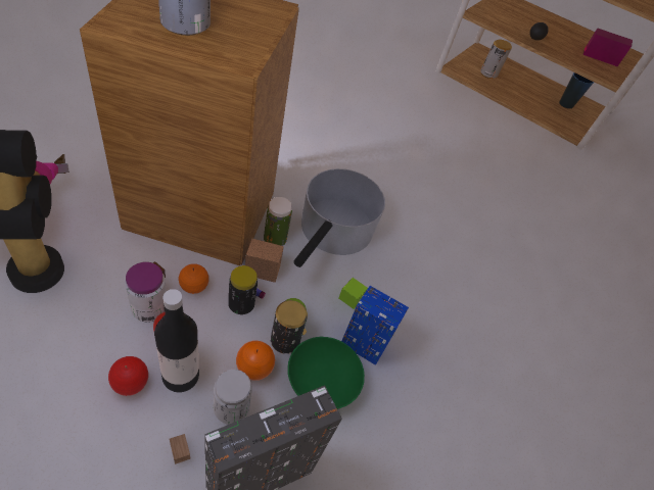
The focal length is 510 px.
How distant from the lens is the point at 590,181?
1.69m

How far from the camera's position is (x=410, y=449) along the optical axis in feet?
3.42

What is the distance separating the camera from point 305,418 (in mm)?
741

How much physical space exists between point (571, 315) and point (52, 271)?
1.24 metres

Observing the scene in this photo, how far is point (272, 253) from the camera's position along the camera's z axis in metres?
1.18

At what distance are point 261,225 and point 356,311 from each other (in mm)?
413

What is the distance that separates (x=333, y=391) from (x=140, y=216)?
60.0 cm

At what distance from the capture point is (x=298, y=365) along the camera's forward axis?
1.09m

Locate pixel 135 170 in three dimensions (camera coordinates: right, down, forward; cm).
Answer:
(-41.1, -15.9, 107.3)

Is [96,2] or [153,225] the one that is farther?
[96,2]

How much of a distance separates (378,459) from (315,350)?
25.0cm

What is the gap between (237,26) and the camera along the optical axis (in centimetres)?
93.2

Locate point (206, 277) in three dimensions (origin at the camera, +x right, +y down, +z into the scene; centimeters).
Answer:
(-27.3, 7.3, 115.0)

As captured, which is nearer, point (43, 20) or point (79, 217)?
point (79, 217)

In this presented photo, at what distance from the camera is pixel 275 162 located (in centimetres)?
128.8

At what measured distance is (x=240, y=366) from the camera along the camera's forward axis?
102.8cm
